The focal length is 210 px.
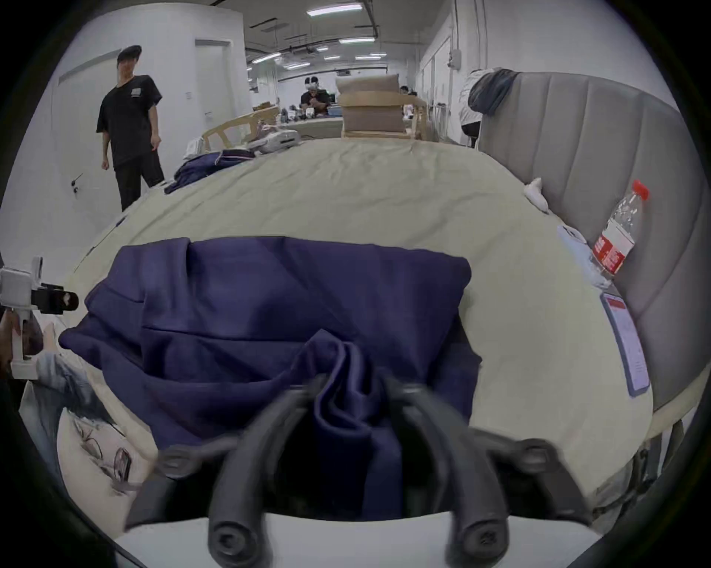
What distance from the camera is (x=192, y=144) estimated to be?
0.697 m

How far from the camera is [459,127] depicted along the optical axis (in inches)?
98.23

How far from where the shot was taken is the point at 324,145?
2.265 ft

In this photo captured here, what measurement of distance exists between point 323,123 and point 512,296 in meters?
2.102

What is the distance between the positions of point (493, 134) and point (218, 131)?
1.828 meters

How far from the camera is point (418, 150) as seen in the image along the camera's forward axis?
0.600m

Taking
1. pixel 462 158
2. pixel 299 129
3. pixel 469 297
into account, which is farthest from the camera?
pixel 299 129

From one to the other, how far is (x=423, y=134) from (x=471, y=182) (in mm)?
1187

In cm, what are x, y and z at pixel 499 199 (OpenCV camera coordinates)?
(29.1, -17.3, 34.0)

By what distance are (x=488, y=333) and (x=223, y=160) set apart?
928 mm

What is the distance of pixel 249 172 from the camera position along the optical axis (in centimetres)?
50.5

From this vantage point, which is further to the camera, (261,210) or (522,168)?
(522,168)

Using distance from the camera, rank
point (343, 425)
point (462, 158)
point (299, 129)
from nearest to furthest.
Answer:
1. point (343, 425)
2. point (462, 158)
3. point (299, 129)

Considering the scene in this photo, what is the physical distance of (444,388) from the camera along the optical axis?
0.120 m

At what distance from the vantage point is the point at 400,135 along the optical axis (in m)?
1.085

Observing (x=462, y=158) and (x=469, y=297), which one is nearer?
(x=469, y=297)

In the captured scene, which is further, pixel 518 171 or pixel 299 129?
pixel 299 129

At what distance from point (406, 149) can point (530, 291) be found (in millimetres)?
630

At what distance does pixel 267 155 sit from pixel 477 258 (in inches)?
31.08

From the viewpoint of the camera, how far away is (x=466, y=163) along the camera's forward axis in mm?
510

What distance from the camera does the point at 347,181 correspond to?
38.2cm

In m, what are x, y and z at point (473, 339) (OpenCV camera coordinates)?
(0.100, 0.046, 0.157)

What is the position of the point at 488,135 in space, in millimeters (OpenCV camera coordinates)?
(539, -606, 597)
